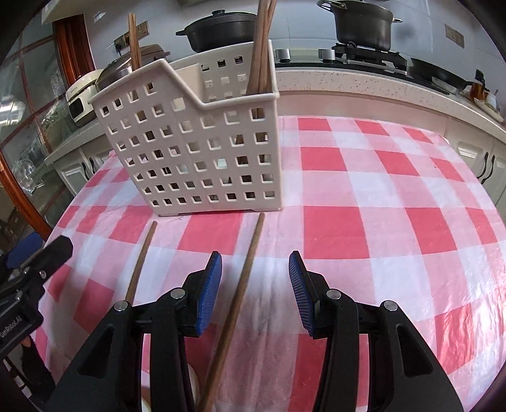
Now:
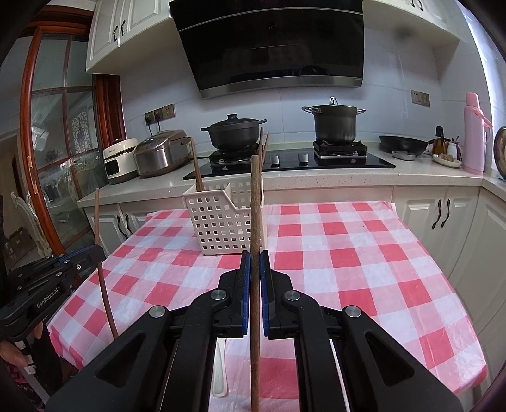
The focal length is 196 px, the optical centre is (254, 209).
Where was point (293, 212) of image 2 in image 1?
[319, 127]
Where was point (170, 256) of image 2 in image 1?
[111, 220]
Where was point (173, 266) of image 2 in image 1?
[111, 242]
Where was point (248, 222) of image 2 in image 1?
[240, 140]
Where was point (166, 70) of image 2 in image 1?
out of view
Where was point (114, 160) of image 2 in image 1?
[78, 99]
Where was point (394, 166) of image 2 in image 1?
[445, 93]
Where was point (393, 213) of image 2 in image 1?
[456, 154]
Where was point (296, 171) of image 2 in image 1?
[319, 68]
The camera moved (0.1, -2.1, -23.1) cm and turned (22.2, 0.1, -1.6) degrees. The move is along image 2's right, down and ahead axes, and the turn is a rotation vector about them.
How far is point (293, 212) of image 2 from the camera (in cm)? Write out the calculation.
In image 1: (319, 127)
Lens distortion: too large to triangulate
Estimated depth ≈ 56.3 cm
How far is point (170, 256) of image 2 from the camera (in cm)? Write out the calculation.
In image 1: (111, 220)
Lens distortion: too large to triangulate
Estimated depth ≈ 42.7 cm
